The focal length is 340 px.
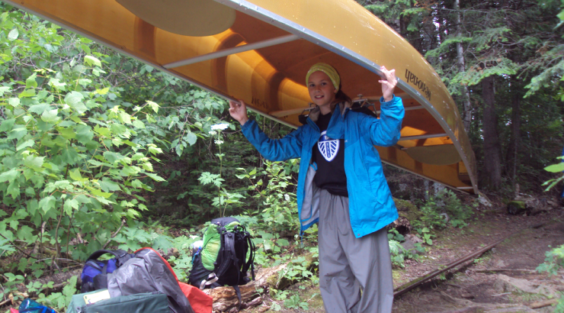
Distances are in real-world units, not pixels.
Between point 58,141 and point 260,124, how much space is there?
4.88m

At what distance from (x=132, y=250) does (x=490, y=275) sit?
4.93m

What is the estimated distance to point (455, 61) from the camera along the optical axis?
8.52 metres

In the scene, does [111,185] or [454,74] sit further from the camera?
[454,74]

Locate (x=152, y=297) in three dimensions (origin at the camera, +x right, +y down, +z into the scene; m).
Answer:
(-0.86, 0.93, 2.26)

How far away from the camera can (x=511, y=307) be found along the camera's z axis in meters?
3.51

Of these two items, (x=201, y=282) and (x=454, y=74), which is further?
(x=454, y=74)

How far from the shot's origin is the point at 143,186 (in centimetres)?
355

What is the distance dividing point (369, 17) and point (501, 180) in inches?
489

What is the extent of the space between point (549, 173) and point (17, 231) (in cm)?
1786

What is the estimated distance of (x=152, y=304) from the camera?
2256 millimetres

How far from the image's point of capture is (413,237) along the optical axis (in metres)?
6.58

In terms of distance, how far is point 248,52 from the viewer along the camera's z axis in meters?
3.68

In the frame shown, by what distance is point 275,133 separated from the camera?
7477 millimetres

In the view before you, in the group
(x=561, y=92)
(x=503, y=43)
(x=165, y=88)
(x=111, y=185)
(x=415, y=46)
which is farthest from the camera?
(x=415, y=46)

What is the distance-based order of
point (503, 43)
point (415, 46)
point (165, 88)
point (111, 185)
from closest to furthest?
point (111, 185), point (165, 88), point (503, 43), point (415, 46)

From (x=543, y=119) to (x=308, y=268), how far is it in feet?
47.8

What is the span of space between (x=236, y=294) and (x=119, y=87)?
377 centimetres

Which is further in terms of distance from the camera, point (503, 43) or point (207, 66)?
point (503, 43)

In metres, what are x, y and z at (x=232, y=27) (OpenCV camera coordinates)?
(-0.44, -1.15, 3.03)

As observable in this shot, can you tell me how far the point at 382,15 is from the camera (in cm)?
838

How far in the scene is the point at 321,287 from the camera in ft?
8.54

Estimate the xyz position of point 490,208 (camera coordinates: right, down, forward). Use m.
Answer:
(6.64, 1.66, 10.84)
